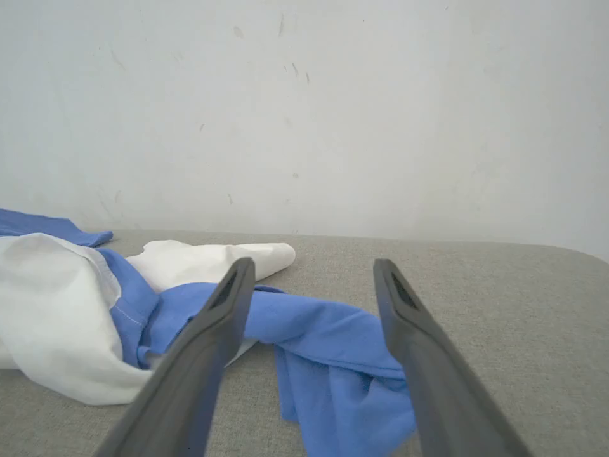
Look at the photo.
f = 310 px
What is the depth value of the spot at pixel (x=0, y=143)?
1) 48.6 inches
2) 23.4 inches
2
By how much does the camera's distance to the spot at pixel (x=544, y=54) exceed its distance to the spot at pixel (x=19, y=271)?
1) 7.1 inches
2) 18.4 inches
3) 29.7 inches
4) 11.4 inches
1
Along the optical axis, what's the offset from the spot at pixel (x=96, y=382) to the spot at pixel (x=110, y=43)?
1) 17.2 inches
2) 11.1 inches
2
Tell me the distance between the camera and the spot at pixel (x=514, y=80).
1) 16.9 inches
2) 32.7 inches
1
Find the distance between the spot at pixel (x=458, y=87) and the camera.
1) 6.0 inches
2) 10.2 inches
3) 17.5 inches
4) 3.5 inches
3
